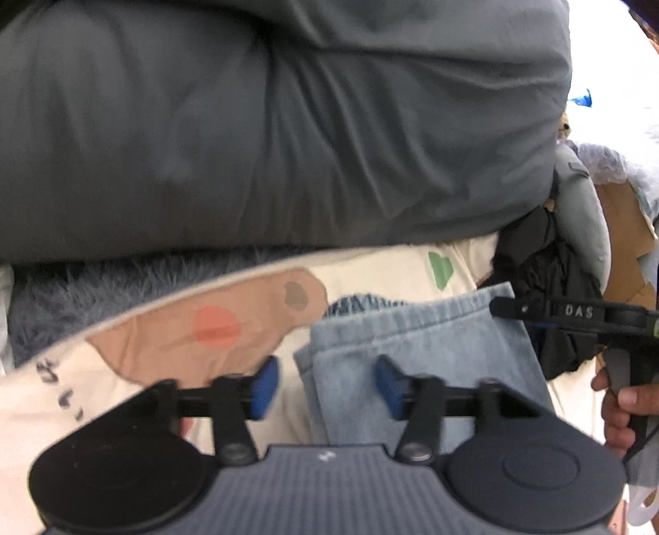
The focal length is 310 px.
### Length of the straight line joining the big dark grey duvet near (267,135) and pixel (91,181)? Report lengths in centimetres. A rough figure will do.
Approximately 12cm.

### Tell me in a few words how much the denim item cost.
Can't tell from the photo.

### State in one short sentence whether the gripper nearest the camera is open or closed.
The gripper is open.

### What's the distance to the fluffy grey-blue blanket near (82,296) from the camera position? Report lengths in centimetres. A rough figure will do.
Approximately 18cm.

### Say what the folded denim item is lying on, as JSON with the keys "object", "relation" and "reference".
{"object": "folded denim item", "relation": "on", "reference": "cream printed sheet"}

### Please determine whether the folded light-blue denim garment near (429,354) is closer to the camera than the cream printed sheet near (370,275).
Yes.

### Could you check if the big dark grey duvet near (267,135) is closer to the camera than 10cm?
No.

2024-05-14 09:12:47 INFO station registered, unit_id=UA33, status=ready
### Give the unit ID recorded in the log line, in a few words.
UA33

